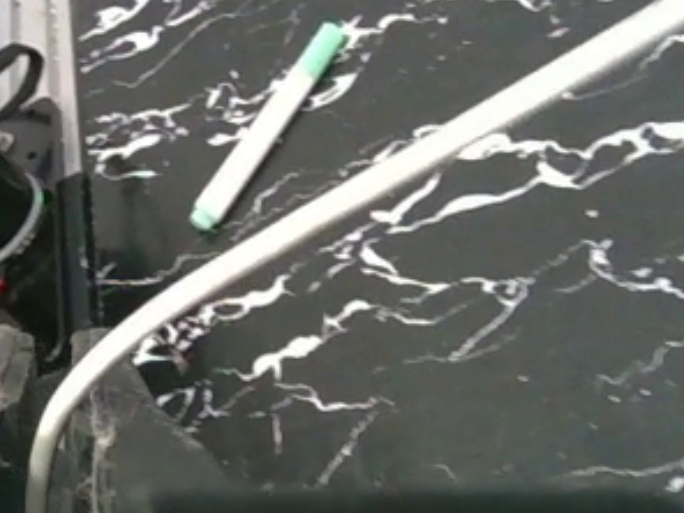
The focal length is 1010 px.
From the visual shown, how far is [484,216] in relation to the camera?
1.354 feet

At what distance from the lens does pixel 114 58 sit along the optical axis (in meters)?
0.58

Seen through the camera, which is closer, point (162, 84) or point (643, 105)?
point (643, 105)

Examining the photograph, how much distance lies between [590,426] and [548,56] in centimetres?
17.0

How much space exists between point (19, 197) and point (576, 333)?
0.902 feet

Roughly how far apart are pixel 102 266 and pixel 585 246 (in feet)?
0.72

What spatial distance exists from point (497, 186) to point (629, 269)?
0.07 m

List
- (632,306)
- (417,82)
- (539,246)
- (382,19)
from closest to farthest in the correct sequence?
(632,306)
(539,246)
(417,82)
(382,19)

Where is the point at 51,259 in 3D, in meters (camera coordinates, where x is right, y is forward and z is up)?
(-0.146, 0.490, -0.002)

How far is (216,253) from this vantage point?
456 mm

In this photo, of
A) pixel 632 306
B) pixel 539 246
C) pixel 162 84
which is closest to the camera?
pixel 632 306

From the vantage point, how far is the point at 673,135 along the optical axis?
403 mm

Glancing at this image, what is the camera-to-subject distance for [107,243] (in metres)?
0.49

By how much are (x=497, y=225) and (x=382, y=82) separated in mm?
106

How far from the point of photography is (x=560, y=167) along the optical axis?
41.3cm

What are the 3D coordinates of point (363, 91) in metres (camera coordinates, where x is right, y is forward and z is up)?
(0.008, 0.481, 0.077)

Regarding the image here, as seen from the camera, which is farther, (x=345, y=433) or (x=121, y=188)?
(x=121, y=188)

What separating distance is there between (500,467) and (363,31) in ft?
0.79

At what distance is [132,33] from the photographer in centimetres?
59.0

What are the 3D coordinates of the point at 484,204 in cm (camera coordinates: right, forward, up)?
(5.3, 41.7, 2.1)

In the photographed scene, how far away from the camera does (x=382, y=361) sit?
1.282 feet

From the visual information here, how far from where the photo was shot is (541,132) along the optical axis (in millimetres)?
427
